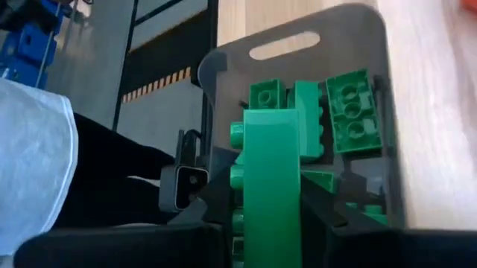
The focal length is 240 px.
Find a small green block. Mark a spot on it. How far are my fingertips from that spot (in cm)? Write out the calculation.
Where the fingertips would meet: at (262, 176), depth ≈ 10.9 cm
Small green block: at (267, 97), depth ≈ 21.2 cm
Ahead = object depth - fingertip depth = 21.2 - 10.9 = 10.3 cm
Right of the fingertips ≈ 1.4 cm
Down from the fingertips ≈ -5.1 cm
Distance = sqrt(ahead^2 + right^2 + down^2) = sqrt(10.3^2 + 1.4^2 + (-5.1)^2) = 11.6 cm
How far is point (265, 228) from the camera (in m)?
0.078
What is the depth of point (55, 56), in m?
2.533
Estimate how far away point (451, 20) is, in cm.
18.6
